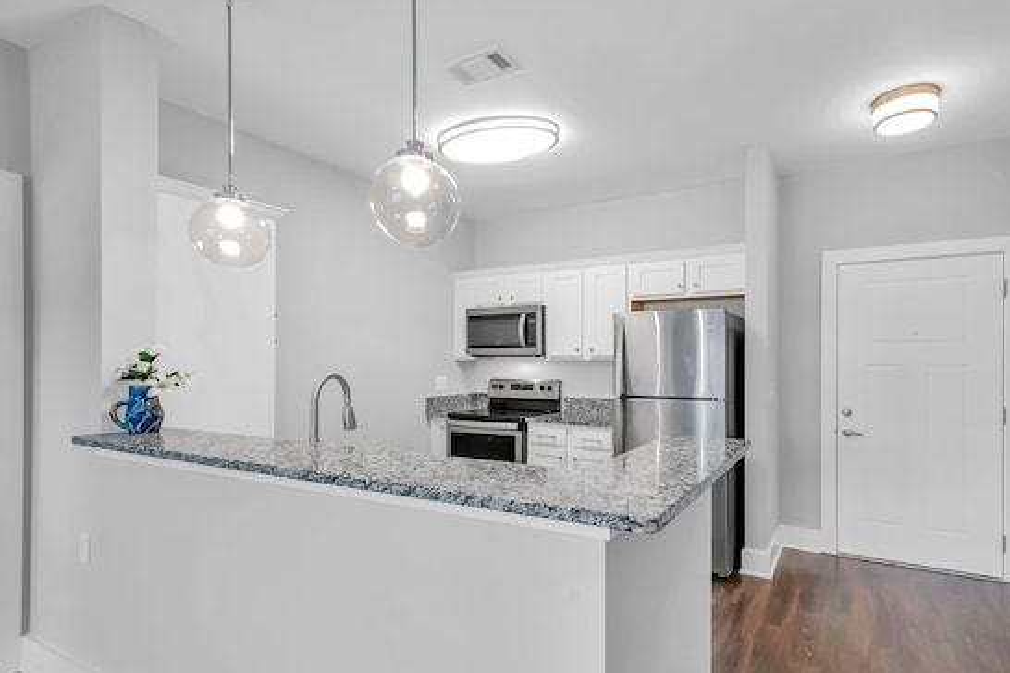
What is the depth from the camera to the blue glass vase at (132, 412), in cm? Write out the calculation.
Opposite edges: (107, 412), (163, 412)
Physical span parallel to the image plane ≈ 21.0 cm
Apparent span = 163 - 107 = 56 px
Focal length ≈ 550 px
Distance from the camera = focal length * physical span / apparent span = 550 * 21.0 / 56 = 206.2 cm
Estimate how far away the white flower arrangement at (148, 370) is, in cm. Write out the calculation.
Opposite edges: (116, 367), (188, 384)
Physical span parallel to the image plane ≈ 28.6 cm
Apparent span = sqrt((188 - 116)^2 + (384 - 367)^2) = 74 px
Distance from the camera = focal length * physical span / apparent span = 550 * 28.6 / 74 = 212.6 cm
